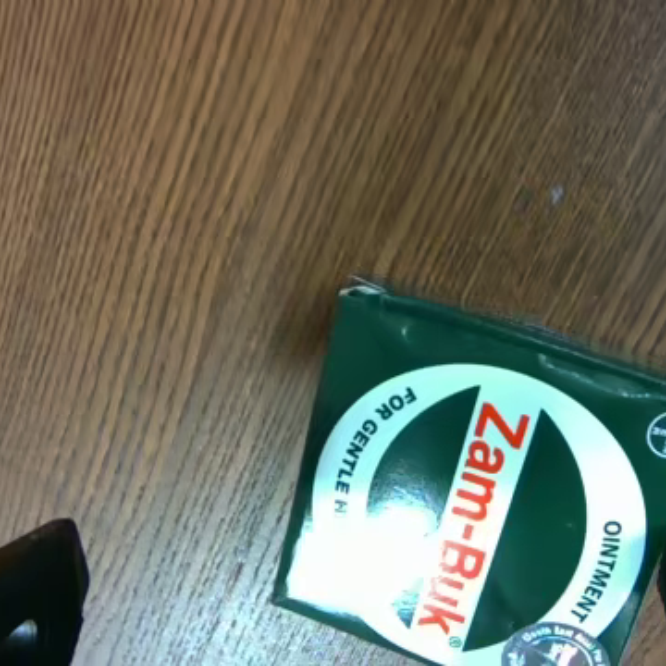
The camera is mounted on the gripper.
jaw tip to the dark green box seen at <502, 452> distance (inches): 1
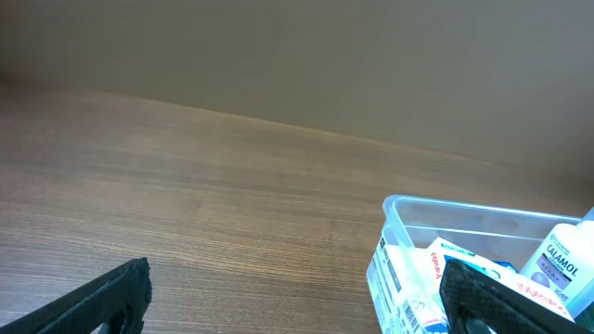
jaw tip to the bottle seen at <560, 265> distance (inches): 13
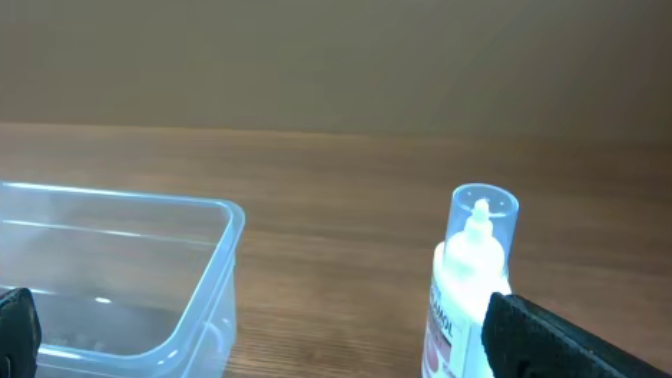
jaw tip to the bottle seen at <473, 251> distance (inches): 6
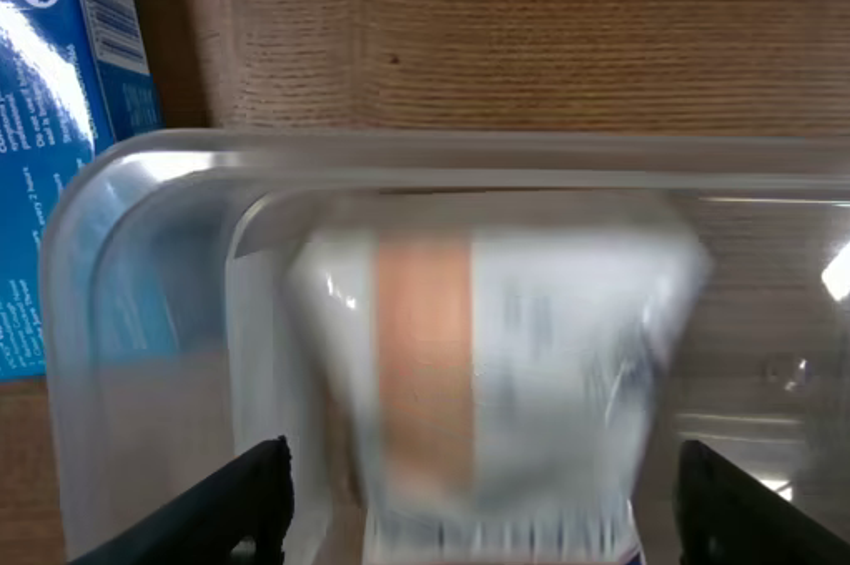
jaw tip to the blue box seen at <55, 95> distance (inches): 5
